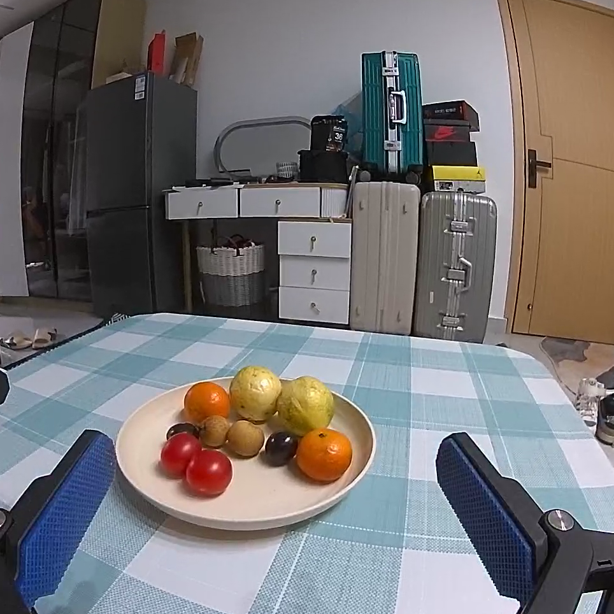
**Question:** If I want to set a napkin beside the orange at pixel (323, 452) on the side facing the red fruit at pixel (181, 446), which side of the orange at pixel (323, 452) is that in the image, left or right?
a. right b. left
**Answer:** b. left

**Question:** In this photo, which edge of the red fruit at pixel (181, 446) faces toward the orange at pixel (323, 452): left or right?
a. right b. left
**Answer:** a. right

